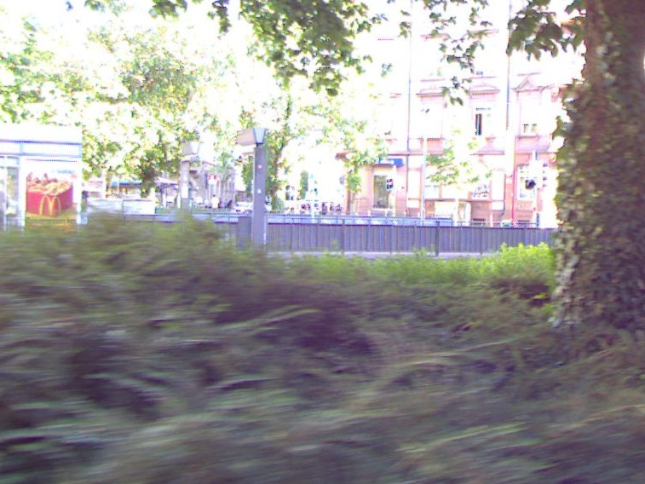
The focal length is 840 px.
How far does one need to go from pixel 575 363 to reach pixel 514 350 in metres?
0.46

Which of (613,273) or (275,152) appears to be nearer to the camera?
(613,273)

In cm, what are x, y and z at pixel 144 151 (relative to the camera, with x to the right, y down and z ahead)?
(-865, -423, 4100)

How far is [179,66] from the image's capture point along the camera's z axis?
41792 mm

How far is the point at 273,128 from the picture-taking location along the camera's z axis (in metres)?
39.0

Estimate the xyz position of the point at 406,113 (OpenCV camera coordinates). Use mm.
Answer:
(5479, -8019, 54180)

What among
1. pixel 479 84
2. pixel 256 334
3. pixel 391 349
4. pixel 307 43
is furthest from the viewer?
pixel 479 84

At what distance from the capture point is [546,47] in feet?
25.2

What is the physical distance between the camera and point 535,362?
553 cm

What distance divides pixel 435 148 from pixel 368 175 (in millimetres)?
4841

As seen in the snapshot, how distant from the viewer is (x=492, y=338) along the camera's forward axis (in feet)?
18.3

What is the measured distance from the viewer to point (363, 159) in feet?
181

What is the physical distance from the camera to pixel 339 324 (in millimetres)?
4977

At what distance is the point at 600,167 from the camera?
5773mm

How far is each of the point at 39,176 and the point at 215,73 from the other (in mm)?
17766

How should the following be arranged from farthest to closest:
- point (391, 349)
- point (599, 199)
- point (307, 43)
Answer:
point (307, 43) > point (599, 199) > point (391, 349)

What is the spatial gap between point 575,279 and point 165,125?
113ft

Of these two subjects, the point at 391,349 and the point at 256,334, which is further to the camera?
the point at 391,349

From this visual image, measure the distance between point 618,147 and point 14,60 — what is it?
39716 mm

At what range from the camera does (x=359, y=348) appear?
16.3ft

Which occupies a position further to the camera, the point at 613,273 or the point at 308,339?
the point at 613,273

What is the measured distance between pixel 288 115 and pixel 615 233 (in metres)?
32.5

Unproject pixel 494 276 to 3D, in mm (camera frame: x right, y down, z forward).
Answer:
(1730, 329, 8394)
